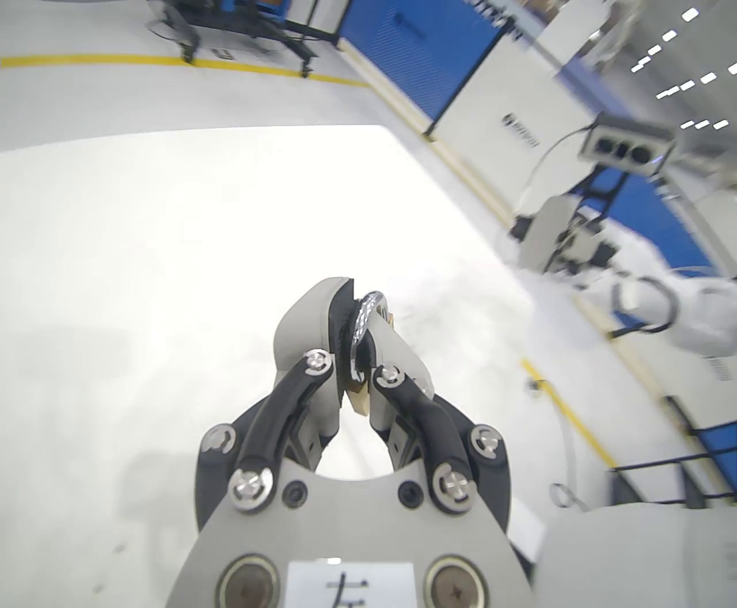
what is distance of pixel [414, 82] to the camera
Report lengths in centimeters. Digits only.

271

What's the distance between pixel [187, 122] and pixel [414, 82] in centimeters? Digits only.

243

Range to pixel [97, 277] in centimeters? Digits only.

22

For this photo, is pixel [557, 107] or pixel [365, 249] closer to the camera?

pixel [365, 249]

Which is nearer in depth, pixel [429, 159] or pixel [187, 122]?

pixel [187, 122]

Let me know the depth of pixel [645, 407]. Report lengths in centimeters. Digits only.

253

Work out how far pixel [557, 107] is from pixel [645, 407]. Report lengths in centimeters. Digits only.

298

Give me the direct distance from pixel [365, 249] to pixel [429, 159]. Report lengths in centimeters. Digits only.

269

